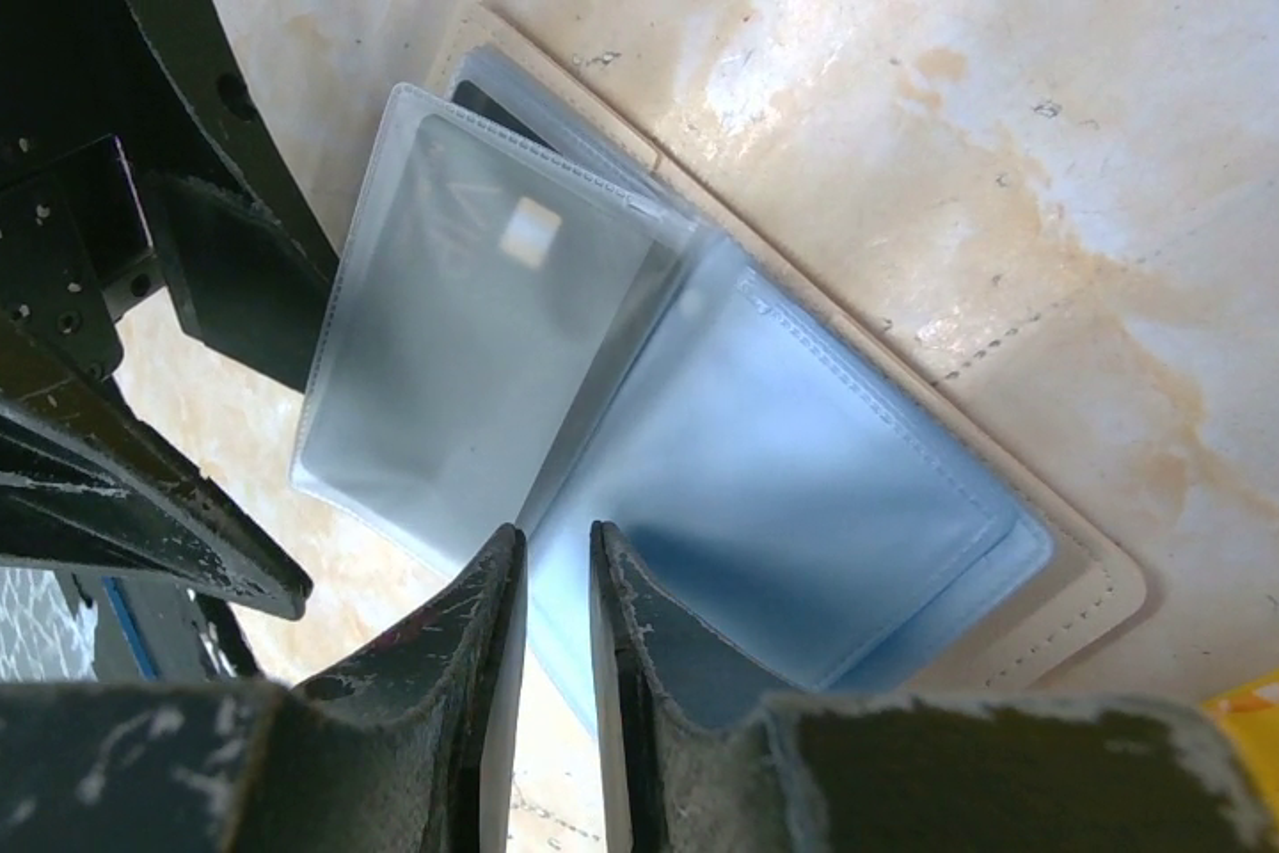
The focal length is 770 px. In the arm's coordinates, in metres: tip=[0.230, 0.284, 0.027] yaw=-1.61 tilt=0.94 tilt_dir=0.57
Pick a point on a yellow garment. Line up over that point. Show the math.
Yellow garment: pixel (1271, 715)
Spot straight below the gripper: (580, 529)
Error right in the picture ≈ 0.105 m
Error up in the picture ≈ -0.006 m
Picture right, in the arm's axes = (cos(yaw), sin(yaw)) = (cos(-1.61), sin(-1.61)) = (-0.039, -0.999)
Picture up, in the arm's axes = (-sin(yaw), cos(yaw)) = (0.999, -0.039)
Move = error right · picture right + error up · picture up = 0.105 · (-0.039, -0.999) + (-0.006) · (0.999, -0.039) = (-0.010, -0.105) m
New position = tip + move = (0.230, 0.284) + (-0.010, -0.105) = (0.220, 0.179) m
Length of the move = √((-0.010)² + (-0.105)²) = 0.105 m
Lined up already (within 0.02 m)? 0.105 ≥ 0.02, so no
